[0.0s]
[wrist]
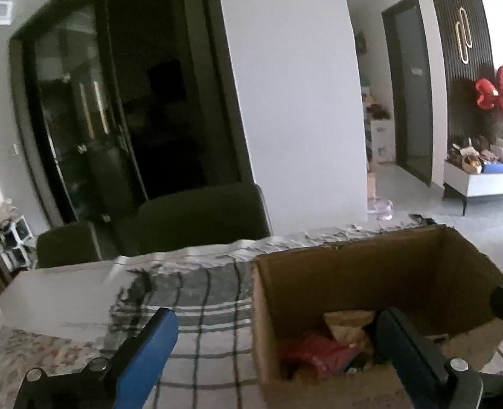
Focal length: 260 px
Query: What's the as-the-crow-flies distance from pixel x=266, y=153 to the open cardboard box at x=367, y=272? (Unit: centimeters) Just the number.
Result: 107
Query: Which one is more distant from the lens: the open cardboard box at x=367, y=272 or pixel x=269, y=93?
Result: pixel x=269, y=93
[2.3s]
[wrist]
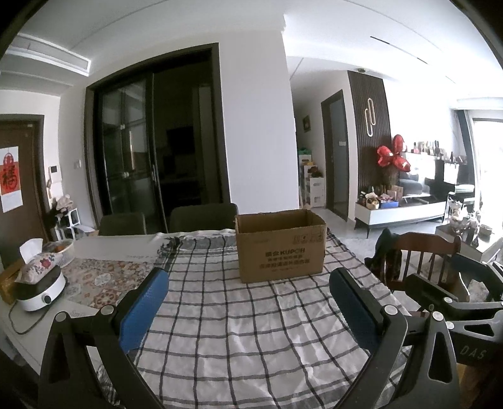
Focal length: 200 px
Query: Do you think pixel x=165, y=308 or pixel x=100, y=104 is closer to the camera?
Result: pixel x=165, y=308
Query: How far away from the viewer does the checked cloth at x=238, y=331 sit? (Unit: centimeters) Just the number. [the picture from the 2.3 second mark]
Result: 33
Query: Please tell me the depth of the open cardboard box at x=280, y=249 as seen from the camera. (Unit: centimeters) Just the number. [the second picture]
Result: 47
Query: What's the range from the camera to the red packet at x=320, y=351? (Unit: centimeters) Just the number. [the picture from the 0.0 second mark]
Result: 25
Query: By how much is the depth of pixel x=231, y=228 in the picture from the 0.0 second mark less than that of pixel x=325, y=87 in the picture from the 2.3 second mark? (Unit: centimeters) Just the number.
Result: 214
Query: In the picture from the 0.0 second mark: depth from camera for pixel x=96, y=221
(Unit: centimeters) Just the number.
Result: 166
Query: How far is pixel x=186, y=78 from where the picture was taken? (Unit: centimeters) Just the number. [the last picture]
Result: 155
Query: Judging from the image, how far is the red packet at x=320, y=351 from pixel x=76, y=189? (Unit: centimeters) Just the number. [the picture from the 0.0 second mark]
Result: 188
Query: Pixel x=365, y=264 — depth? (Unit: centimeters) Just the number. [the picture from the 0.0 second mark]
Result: 26
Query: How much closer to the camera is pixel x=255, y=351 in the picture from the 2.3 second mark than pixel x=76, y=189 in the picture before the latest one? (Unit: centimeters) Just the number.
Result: 128
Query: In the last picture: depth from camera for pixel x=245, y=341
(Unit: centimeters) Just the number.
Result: 30
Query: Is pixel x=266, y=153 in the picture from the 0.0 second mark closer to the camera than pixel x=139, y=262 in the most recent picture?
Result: no
